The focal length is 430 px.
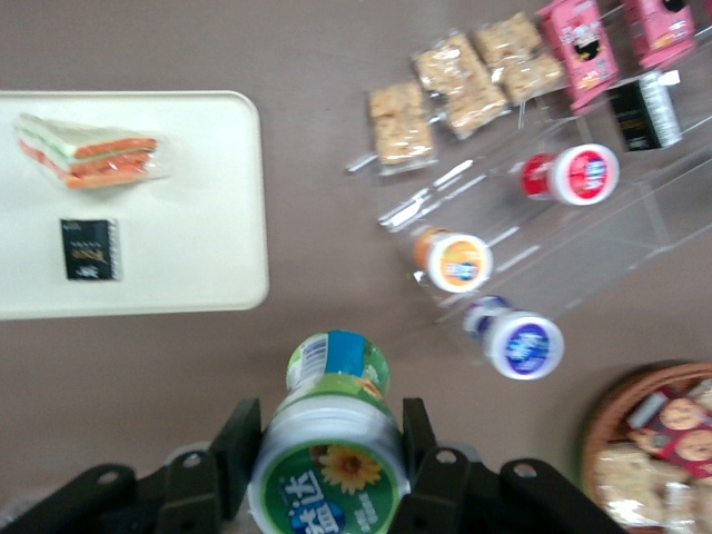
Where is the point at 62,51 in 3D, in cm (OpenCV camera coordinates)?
(-34.6, -25.1, 49.2)

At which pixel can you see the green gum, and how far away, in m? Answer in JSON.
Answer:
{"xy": [330, 452], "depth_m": 0.137}

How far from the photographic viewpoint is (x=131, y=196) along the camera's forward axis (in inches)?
20.60

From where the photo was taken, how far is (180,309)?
21.67 inches

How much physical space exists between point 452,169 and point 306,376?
0.431 meters

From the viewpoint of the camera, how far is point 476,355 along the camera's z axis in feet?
1.957

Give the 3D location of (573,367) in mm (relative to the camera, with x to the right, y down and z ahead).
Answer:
(305, 144, 612)

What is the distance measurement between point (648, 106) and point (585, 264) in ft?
0.762

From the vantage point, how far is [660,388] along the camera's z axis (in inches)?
22.99

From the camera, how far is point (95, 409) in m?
0.565

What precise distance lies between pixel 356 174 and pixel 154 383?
1.258ft

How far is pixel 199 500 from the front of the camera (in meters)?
0.086

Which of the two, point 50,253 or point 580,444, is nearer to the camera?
point 50,253

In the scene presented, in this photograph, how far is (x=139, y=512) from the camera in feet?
0.311

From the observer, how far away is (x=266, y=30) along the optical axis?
0.505 m

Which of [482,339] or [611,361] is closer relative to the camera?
[482,339]

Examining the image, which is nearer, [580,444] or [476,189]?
[476,189]
